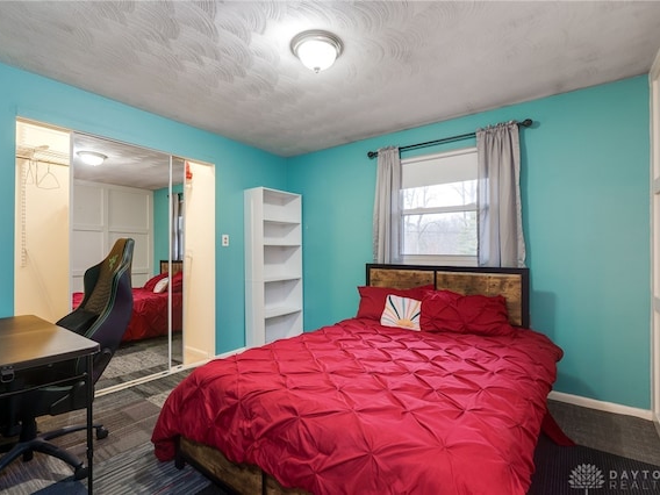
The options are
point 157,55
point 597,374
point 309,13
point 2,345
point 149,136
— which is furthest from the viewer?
point 149,136

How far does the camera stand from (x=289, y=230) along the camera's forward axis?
4346 millimetres

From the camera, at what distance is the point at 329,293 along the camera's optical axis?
4.07 m

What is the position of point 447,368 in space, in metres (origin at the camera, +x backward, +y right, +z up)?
(-1.77, 0.62, -0.64)

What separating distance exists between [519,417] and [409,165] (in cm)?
266

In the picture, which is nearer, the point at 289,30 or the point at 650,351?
the point at 289,30

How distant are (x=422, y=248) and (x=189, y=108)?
8.33ft

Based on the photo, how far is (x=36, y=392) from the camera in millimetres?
1622

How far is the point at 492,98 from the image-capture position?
2.77 m

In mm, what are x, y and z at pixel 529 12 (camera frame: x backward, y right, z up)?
(-1775, 1052, 1242)

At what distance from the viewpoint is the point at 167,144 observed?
3162 millimetres

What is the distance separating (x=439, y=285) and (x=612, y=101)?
1.88m

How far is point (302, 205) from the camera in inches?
172

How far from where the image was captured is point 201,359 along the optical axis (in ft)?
11.8

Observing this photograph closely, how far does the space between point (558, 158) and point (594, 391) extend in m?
1.81

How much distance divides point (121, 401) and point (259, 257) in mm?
1847

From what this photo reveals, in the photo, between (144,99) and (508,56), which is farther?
(144,99)

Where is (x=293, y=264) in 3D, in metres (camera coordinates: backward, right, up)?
(-4.36, -0.48, -0.22)

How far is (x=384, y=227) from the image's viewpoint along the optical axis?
3.47 meters

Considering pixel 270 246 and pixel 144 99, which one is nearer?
pixel 144 99

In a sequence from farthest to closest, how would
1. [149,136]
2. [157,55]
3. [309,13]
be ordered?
[149,136]
[157,55]
[309,13]

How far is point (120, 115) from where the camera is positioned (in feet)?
9.17

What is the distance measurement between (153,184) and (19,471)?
2376 millimetres
